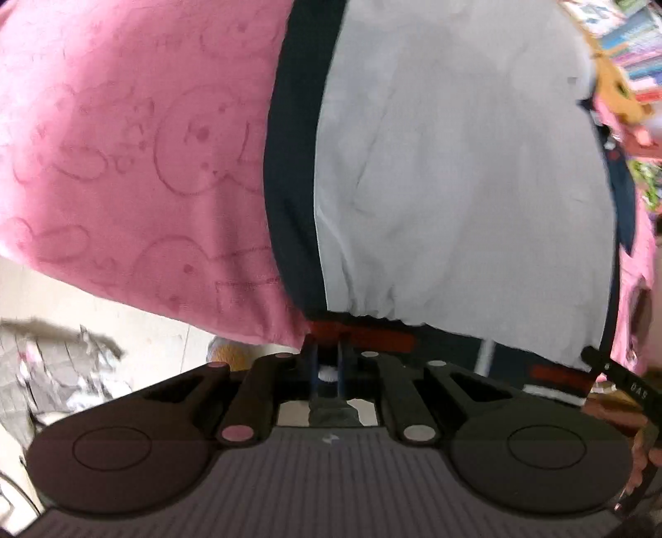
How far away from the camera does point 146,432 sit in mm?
55

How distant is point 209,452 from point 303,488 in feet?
0.068

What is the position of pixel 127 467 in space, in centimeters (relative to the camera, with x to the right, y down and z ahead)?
(-4.2, 4.1, 4.3)

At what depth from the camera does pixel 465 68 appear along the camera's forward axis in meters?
0.157

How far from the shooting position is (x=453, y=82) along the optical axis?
0.516ft

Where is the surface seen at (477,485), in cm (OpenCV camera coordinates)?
(2.6, 3.9, 4.1)

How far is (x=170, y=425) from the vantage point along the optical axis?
5.8 centimetres

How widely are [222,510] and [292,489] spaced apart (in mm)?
13

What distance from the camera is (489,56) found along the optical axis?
15.5 centimetres

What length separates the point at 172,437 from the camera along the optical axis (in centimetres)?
5.5

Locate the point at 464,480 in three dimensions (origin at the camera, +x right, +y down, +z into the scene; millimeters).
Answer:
(24, 38, 43)

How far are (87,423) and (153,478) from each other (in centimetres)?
2.6

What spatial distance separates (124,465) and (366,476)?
50mm

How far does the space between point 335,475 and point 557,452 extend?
1.84 inches

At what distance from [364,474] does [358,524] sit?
0.012 metres

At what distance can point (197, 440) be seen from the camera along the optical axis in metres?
0.054

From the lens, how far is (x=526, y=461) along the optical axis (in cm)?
4.3

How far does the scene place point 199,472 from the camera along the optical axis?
0.154 feet
